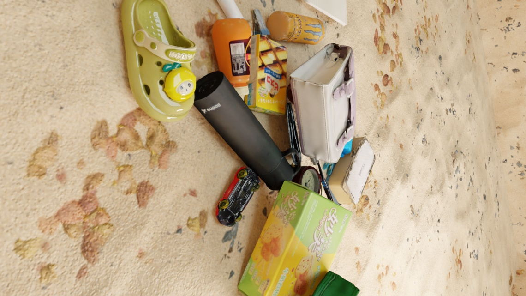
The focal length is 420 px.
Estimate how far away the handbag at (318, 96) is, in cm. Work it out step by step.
Edges: (327, 44), (333, 163)
Real span across the line of sight ~ 23.6 cm
Apparent span = sqrt((333 - 327)**2 + (163 - 44)**2) = 119 px
Distance = focal length * real span / apparent span = 420 * 23.6 / 119 = 83.3 cm
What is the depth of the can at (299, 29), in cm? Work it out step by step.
Edges: (266, 23), (325, 33)
Real span across the line of sight ~ 12.6 cm
Apparent span = sqrt((325 - 266)**2 + (33 - 23)**2) = 60 px
Distance = focal length * real span / apparent span = 420 * 12.6 / 60 = 88.2 cm
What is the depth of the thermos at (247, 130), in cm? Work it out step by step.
Edges: (198, 80), (292, 179)
Real span across the line of sight ~ 23.4 cm
Apparent span = sqrt((292 - 198)**2 + (179 - 80)**2) = 137 px
Distance = focal length * real span / apparent span = 420 * 23.4 / 137 = 71.7 cm
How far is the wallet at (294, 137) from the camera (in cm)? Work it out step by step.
Edges: (288, 101), (297, 163)
Real span across the line of sight ~ 12.4 cm
Apparent span = sqrt((297 - 288)**2 + (163 - 101)**2) = 63 px
Distance = focal length * real span / apparent span = 420 * 12.4 / 63 = 82.7 cm
